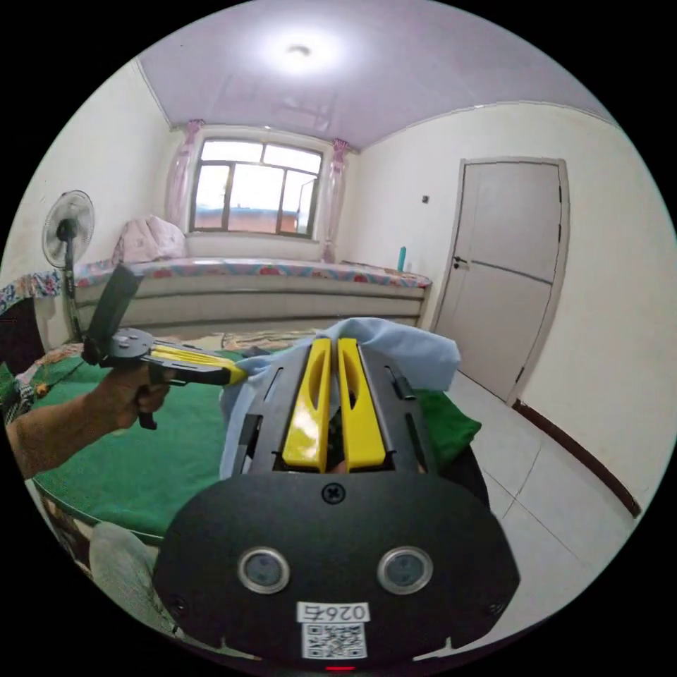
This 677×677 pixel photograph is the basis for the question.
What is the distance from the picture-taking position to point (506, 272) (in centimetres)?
147.8

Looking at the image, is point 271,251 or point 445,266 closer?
point 445,266

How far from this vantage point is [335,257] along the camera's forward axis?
3629mm

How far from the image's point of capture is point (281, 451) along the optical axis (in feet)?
0.20

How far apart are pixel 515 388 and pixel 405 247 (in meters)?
2.18

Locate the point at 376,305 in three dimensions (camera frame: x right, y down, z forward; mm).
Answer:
(406, -417, 2182)

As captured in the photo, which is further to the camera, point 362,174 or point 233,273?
point 362,174

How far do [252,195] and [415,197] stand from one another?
2.70 m

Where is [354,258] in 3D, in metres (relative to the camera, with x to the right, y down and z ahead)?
(0.269, -1.601, 3.592)

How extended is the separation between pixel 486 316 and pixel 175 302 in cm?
298.2

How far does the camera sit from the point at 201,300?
139.7cm

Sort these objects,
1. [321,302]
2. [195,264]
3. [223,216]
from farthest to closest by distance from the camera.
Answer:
[223,216]
[321,302]
[195,264]

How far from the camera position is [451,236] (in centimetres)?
193.8

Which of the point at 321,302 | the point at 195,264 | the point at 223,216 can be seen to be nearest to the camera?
the point at 195,264

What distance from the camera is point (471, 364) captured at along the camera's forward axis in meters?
1.99

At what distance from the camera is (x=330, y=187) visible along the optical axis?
3.00 meters

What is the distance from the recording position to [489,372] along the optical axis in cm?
179.7

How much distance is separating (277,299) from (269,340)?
66.5cm

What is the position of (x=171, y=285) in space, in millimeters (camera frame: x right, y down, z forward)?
(-1373, -454, 1221)

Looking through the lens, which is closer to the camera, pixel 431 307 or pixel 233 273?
pixel 233 273

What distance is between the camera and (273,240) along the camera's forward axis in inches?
121.36

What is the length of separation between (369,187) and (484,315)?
2915 mm

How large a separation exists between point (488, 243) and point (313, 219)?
9.972ft
